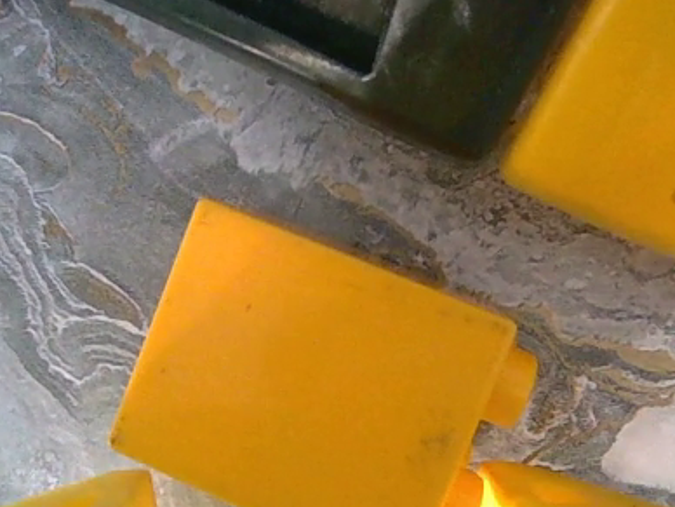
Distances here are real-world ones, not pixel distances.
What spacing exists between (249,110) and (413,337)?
4.6 cm

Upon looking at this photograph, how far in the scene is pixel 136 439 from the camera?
0.093m

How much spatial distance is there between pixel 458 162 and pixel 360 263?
2.0cm

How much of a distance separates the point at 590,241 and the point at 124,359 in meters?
0.076

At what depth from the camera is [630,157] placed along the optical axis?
0.065m

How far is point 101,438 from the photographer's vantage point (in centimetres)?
11.2

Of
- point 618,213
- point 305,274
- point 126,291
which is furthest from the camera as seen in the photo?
point 126,291

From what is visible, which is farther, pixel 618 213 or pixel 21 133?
pixel 21 133

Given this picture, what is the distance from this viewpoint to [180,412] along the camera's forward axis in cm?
9.2

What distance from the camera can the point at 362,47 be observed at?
72mm

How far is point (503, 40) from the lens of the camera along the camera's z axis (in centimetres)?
6.3

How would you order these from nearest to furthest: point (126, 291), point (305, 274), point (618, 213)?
1. point (618, 213)
2. point (305, 274)
3. point (126, 291)

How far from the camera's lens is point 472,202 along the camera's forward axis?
0.346ft

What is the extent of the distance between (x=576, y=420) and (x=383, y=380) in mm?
35

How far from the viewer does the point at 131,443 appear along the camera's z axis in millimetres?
93

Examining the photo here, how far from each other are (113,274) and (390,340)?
50 millimetres

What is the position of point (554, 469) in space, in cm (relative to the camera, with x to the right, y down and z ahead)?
(3.3, 3.3, 10.5)

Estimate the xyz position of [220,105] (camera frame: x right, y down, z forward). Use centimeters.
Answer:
(-1.9, -2.4, 10.9)

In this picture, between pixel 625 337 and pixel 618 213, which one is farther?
pixel 625 337

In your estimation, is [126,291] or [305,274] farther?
[126,291]

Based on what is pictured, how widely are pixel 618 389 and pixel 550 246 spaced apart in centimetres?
2.4

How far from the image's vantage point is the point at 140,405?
9.3 centimetres

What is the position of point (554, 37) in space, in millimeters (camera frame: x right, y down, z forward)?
(19, -19, 61)
